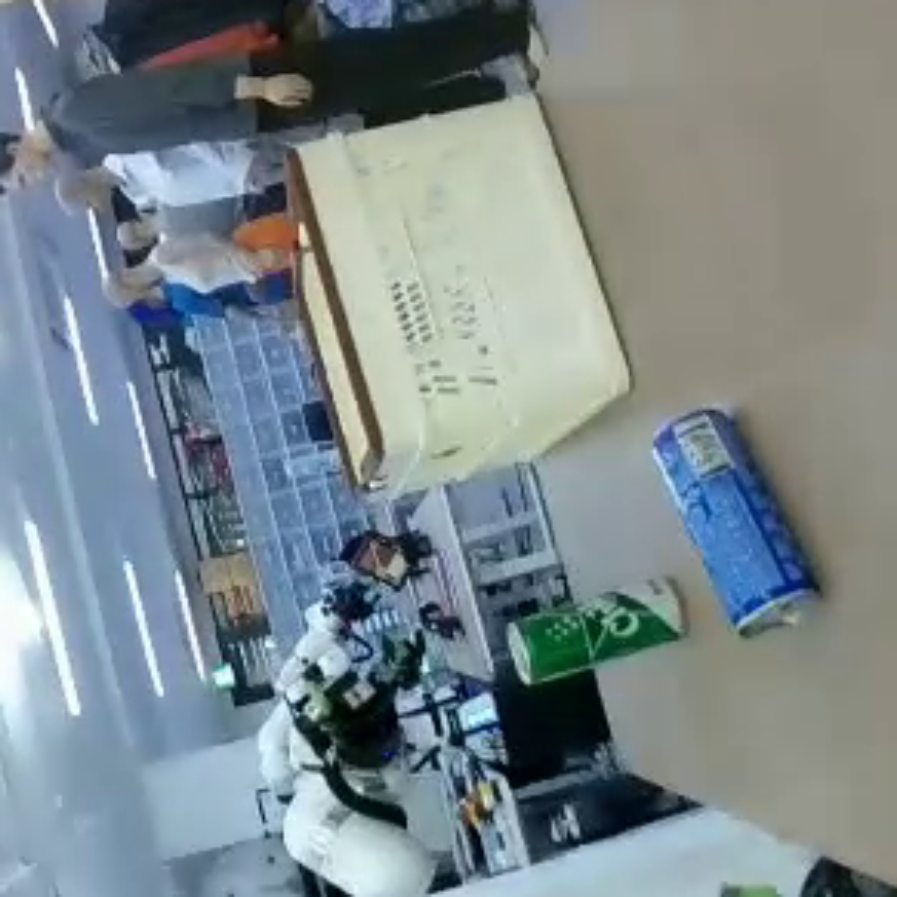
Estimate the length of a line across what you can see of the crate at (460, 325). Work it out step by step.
True size ~ 27.5 cm
Edges: (409, 125), (498, 462)
Apparent size = sqrt((498 - 409)**2 + (462 - 125)**2) = 349 px
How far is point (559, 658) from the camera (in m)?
0.814
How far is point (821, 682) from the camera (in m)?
0.579
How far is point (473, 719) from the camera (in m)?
3.421
